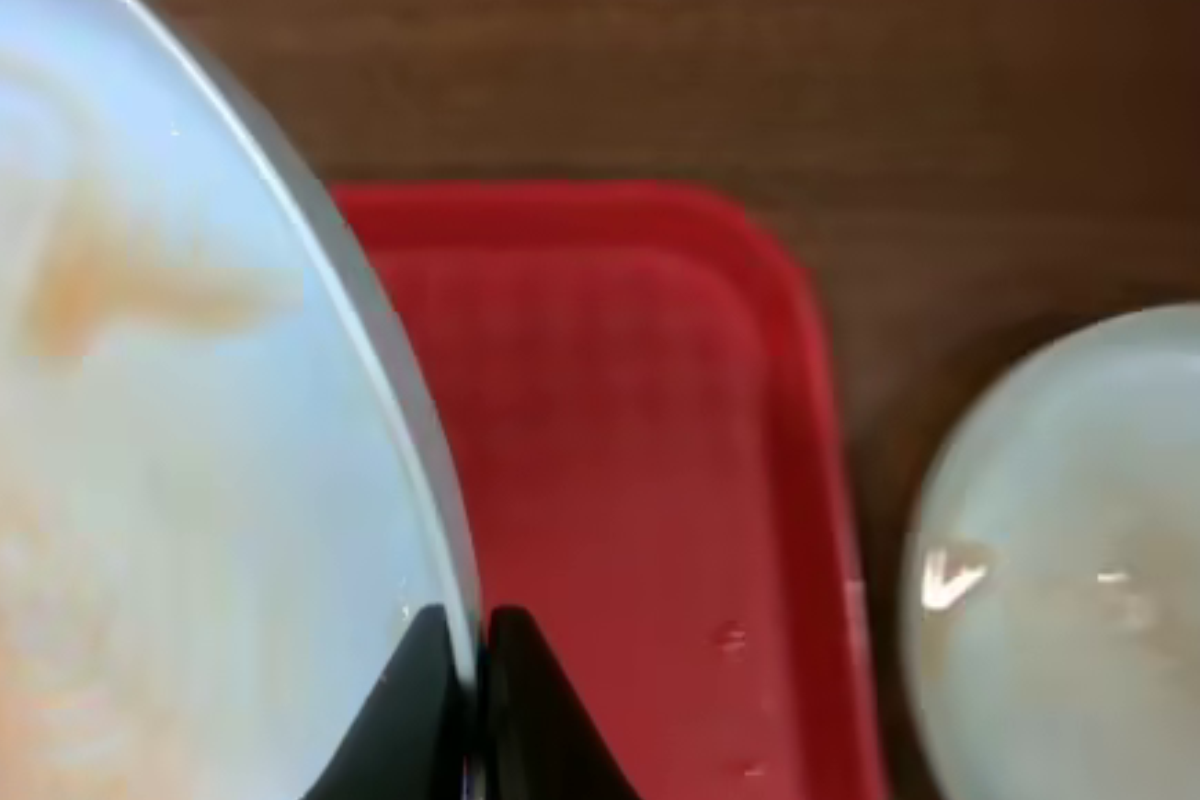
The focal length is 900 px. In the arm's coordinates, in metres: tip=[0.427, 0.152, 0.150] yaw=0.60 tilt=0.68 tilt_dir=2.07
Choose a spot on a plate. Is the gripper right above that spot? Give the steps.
Plate: pixel (34, 531)
Spot straight below the gripper: (429, 585)
Error right in the image ≈ -0.058 m
Error up in the image ≈ 0.012 m
Image right, in the arm's axes = (cos(yaw), sin(yaw)) = (cos(0.60), sin(0.60)) = (0.825, 0.565)
Image up, in the arm's axes = (-sin(yaw), cos(yaw)) = (-0.565, 0.825)
Move = error right × image right + error up × image up = -0.058 × (0.825, 0.565) + 0.012 × (-0.565, 0.825) = (-0.055, -0.023) m
Target = tip + move = (0.427, 0.152) + (-0.055, -0.023) = (0.372, 0.129) m
Distance to move = √((-0.055)² + (-0.023)²) = 0.060 m
Lined up (within 0.02 m)? 0.060 ≥ 0.02, so no
